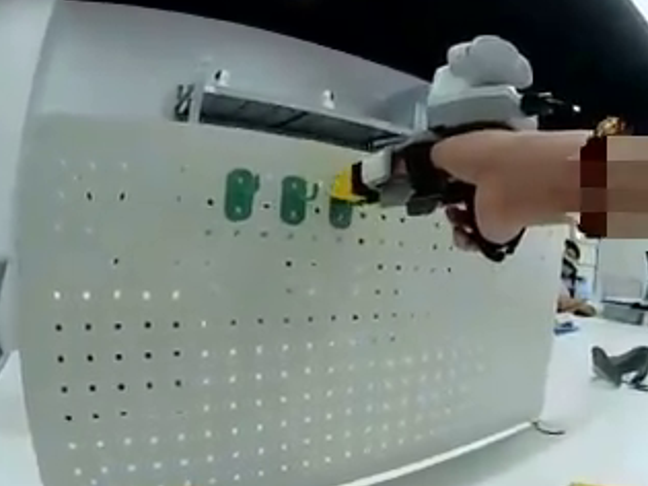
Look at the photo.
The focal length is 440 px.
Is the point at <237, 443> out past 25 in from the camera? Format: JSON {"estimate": false}
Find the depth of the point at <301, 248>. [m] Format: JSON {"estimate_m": 0.408}
